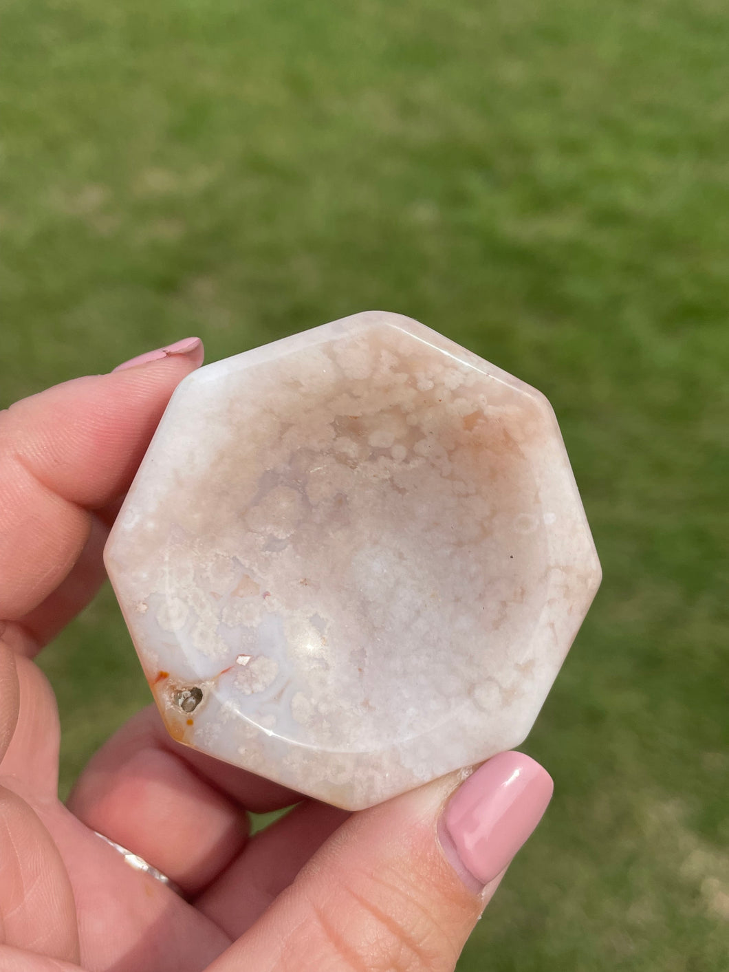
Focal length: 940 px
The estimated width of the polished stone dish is two inches.
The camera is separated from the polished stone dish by five inches.
